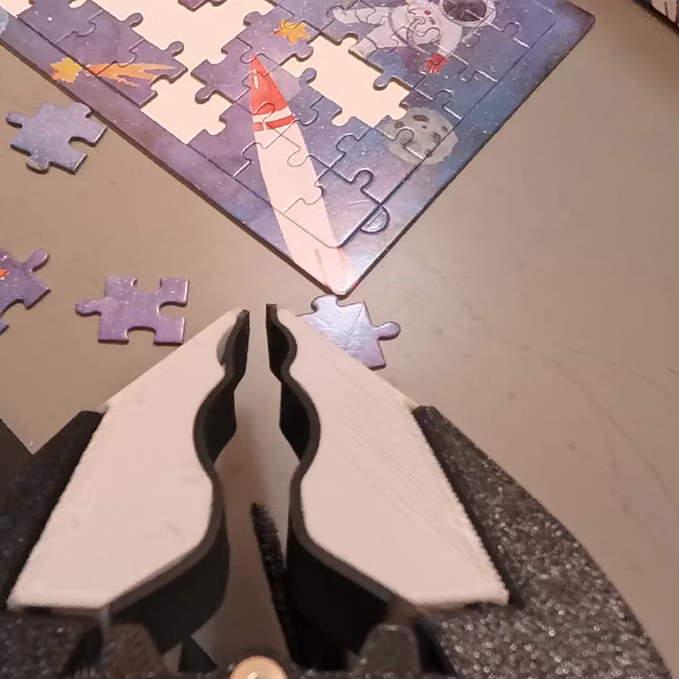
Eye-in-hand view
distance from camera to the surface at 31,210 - 19 cm.
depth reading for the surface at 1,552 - 6 cm.
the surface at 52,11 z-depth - 23 cm.
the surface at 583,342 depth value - 21 cm.
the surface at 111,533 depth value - 7 cm.
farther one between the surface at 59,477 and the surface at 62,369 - The surface at 62,369.
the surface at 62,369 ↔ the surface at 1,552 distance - 12 cm.
